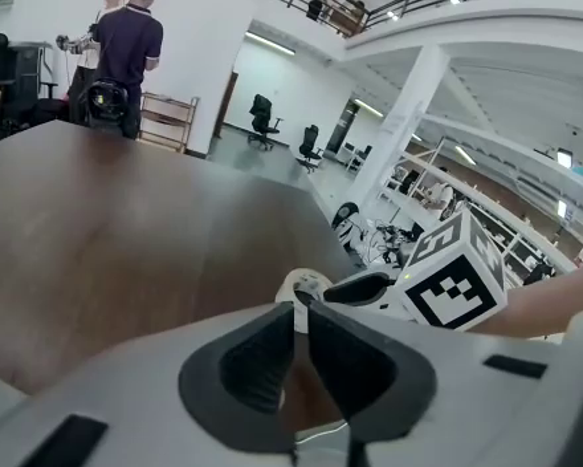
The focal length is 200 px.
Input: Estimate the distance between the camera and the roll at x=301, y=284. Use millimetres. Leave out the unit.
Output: 396
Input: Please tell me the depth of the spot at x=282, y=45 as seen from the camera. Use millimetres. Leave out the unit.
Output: 3603
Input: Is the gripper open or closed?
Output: The gripper's jaws look nearly closed, with only a narrow gap between their tips.
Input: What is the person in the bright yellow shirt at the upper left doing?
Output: The shirt of the person at the upper left is dark, not bright yellow, and they are standing with their back to the camera.
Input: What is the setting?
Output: It is a large indoor workspace with white walls, office chairs and an upper level with a railing.
